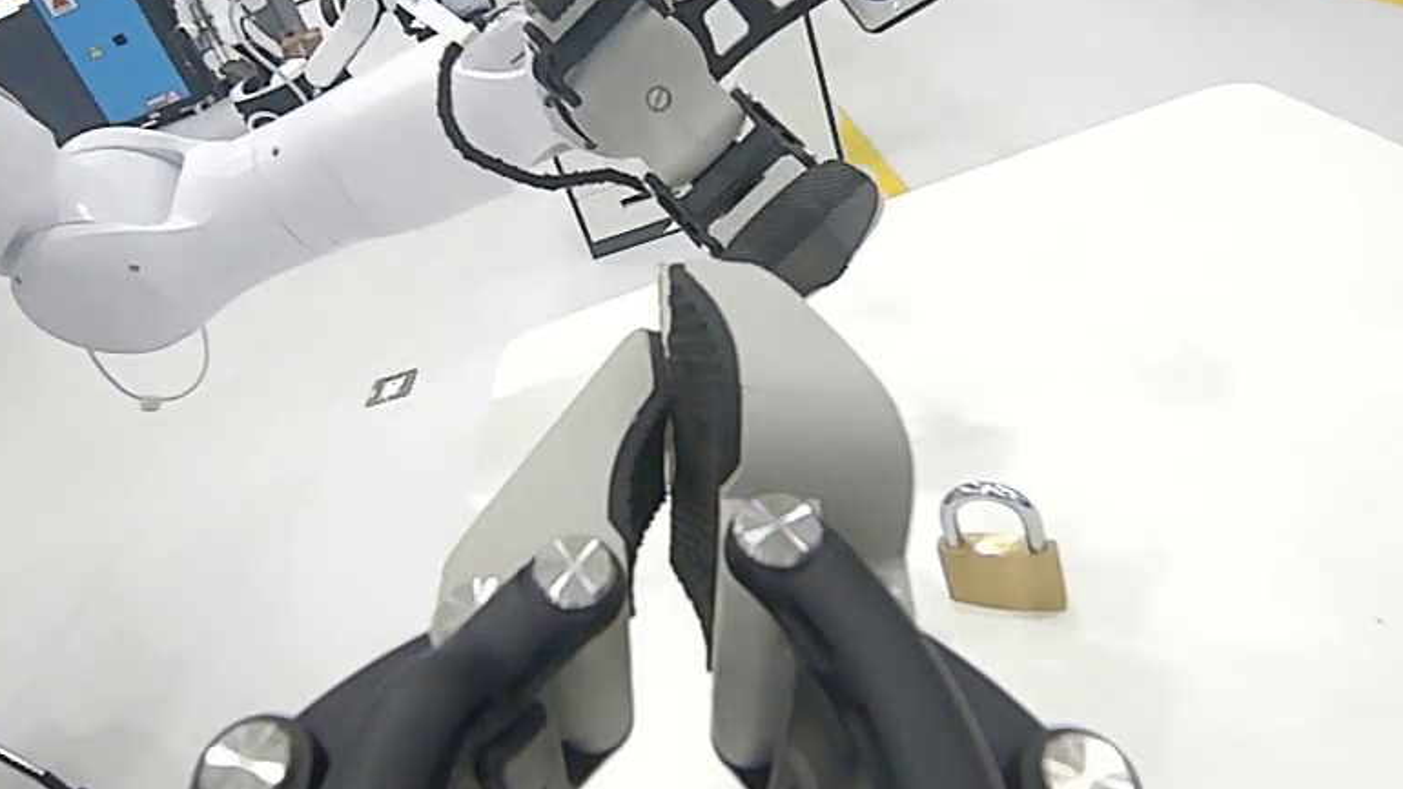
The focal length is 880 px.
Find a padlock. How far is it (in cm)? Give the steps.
Position in the image: (988, 571)
Edge pixels: (939, 546), (1057, 546)
Span in the image = 1057 - 939 = 118 px
True span: about 4.2 cm
Depth = focal length * true span / span in the image = 880 * 4.2 / 118 = 31.3 cm
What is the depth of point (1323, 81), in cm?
193.2
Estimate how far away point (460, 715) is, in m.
0.070
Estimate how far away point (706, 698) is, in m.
0.359
